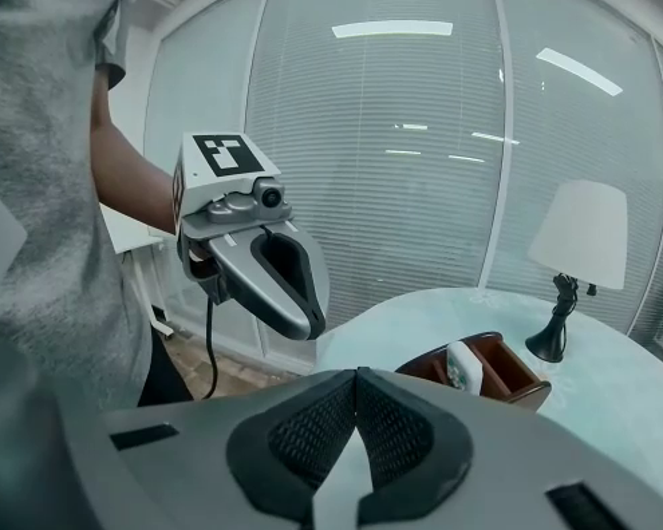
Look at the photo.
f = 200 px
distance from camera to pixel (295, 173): 0.819 metres
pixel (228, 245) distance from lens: 0.148 metres
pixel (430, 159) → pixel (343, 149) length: 0.331 metres
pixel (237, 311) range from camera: 1.181 metres
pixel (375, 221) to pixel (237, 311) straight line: 0.963 metres
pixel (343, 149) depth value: 0.725 metres
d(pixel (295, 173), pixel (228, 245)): 0.771 metres
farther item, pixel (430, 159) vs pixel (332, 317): pixel (332, 317)
